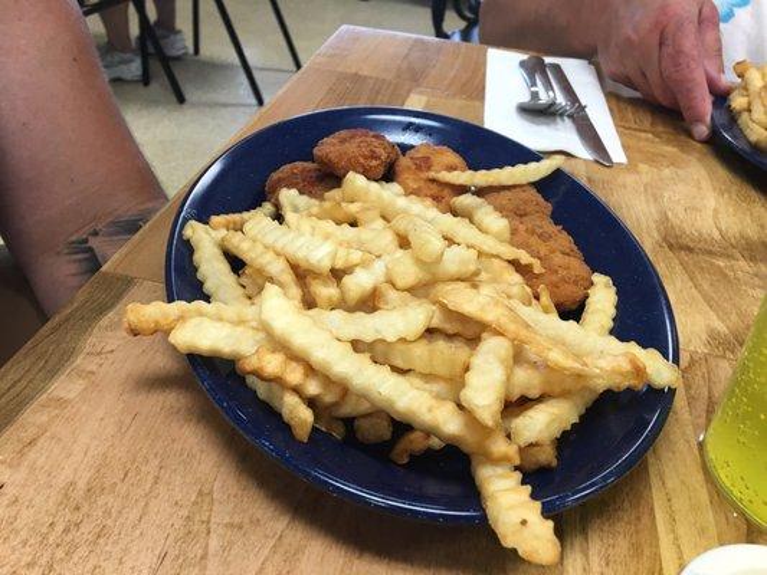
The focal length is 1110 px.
> What would the crinkle-cut french fry @ [379, 381] measure tip to tip? Reply in plain English.
It's about 13.3 centimetres long.
> What would the pile of french fries @ [406, 334] measure tip to tip? Reply in plain English.
It's about 24.0 centimetres long.
> In terms of distance to the camera, which is greater: the metal knife @ [580, 118] or the breaded chicken nugget @ [553, 260]? Reply in plain English.
The metal knife is deeper.
> For my lab report, what is the width of the blue plate @ [446, 466]? Reply in plain English.
Around 26.0 centimetres, I'd say.
> From the camera's point of view, is the blue plate @ [446, 466] or the white paper napkin @ [541, 124] farther away? Reply in plain English.
The white paper napkin.
